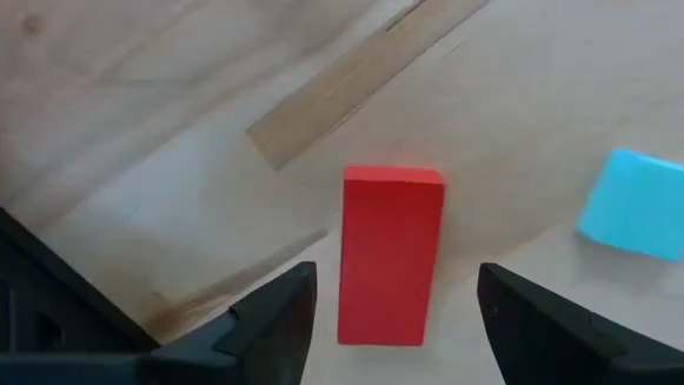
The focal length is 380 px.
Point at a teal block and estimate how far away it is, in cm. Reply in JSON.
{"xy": [653, 200], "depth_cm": 11.9}
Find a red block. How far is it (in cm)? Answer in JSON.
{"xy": [392, 194], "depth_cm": 10.9}
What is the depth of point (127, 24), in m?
0.106
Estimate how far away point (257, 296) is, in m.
0.080
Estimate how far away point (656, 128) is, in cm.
12.3
